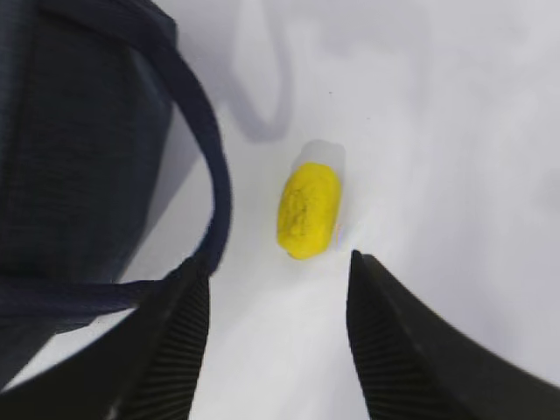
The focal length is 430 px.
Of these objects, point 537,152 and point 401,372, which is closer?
point 401,372

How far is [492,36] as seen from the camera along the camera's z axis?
354 millimetres

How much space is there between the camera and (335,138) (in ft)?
1.125

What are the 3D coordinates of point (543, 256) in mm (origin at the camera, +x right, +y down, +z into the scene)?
(200, 48, 331)

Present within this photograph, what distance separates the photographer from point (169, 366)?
82mm

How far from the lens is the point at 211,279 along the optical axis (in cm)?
32.7

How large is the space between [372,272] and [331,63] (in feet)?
0.912

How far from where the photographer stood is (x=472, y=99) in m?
0.347

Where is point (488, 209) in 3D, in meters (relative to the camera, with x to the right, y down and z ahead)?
(0.160, 0.012, 0.335)

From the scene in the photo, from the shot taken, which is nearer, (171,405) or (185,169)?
(171,405)

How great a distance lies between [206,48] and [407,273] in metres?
0.241

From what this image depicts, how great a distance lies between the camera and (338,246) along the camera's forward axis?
0.329 m

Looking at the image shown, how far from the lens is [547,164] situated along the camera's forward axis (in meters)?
0.340

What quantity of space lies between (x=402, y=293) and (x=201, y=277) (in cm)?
4.8

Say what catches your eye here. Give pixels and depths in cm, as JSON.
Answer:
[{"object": "lemon", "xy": [308, 210], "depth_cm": 29.9}]

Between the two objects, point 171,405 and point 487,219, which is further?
point 487,219

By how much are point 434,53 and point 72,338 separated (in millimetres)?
356

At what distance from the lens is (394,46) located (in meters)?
0.353
